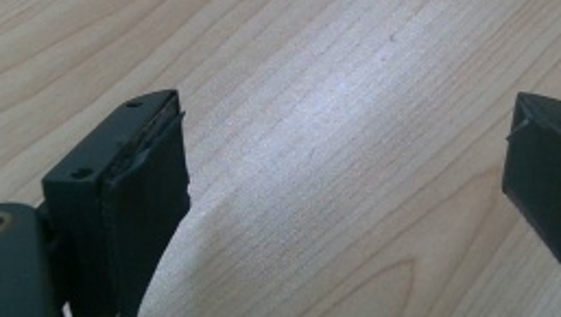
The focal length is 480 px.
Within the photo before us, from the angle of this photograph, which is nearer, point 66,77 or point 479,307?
point 479,307

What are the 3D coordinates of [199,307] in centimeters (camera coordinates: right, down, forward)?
(-2.1, 3.9, 13.1)

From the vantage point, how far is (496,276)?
13.4 centimetres

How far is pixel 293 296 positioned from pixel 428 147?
2.39 inches

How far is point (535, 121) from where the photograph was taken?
0.303ft

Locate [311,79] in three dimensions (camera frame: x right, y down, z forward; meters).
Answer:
(0.010, -0.026, 0.152)

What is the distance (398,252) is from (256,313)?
1.69 inches

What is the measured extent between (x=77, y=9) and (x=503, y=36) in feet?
0.48

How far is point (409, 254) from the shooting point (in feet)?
0.44

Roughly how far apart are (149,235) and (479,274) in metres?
0.09

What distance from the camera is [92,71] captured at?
152 millimetres

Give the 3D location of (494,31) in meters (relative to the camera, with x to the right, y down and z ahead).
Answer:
(0.076, -0.045, 0.159)

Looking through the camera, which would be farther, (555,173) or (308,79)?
(308,79)

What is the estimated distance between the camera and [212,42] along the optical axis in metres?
0.16

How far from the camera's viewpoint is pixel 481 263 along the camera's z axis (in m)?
0.14

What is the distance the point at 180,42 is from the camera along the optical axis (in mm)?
156

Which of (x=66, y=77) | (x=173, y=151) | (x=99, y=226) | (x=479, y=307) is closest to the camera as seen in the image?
(x=99, y=226)

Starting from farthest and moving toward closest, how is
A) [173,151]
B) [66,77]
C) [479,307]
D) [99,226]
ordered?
[66,77], [479,307], [173,151], [99,226]

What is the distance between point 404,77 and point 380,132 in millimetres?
22

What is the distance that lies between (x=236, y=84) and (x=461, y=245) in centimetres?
8.4

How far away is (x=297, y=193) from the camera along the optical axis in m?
0.14

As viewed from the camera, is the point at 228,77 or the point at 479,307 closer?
the point at 479,307

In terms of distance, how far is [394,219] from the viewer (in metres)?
0.14
